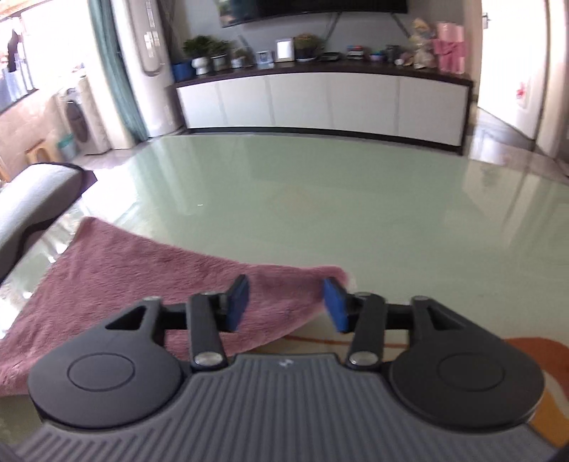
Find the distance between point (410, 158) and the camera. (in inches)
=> About 13.2 in.
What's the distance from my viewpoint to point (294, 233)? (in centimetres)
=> About 25.5 cm.
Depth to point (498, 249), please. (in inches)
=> About 7.8 in.
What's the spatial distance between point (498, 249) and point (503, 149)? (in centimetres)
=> About 177.0 cm.
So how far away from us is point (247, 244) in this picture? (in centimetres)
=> About 25.2 cm.
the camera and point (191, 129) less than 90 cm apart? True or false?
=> False.
